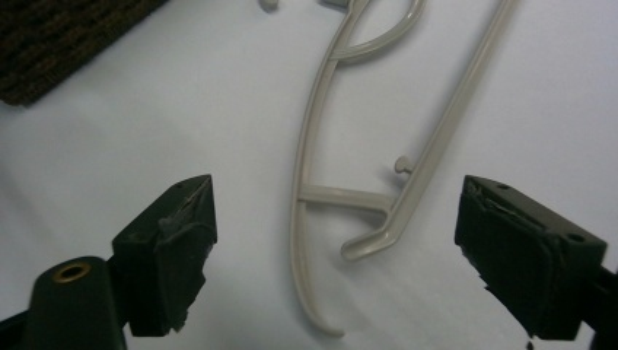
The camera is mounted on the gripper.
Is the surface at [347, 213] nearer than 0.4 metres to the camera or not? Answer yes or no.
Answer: yes
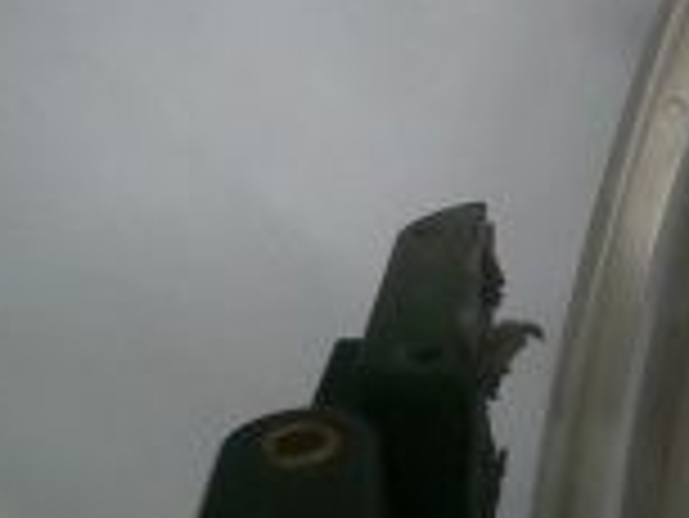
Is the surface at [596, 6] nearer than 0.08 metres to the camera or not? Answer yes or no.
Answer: no
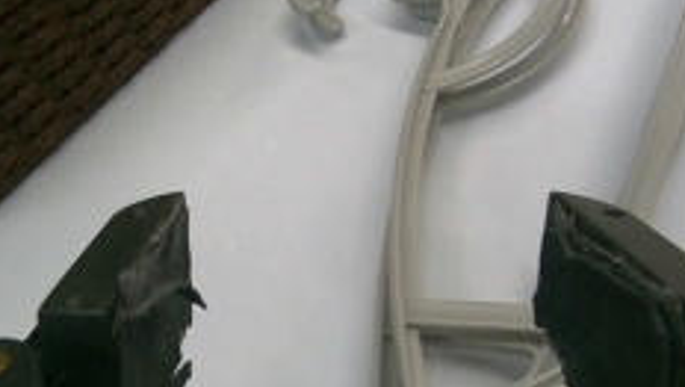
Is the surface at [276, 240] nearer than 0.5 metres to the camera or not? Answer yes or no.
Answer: yes
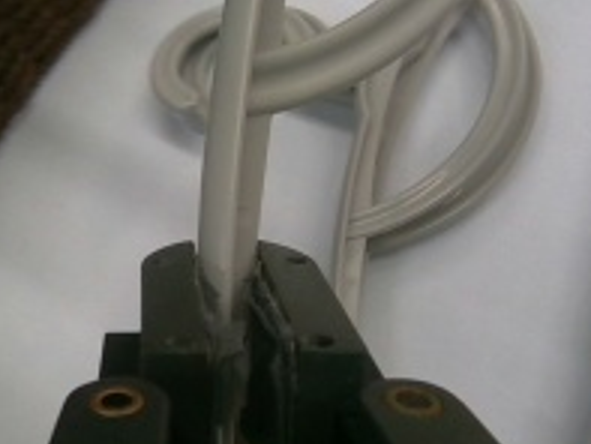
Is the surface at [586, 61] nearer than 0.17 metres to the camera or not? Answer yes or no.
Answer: no
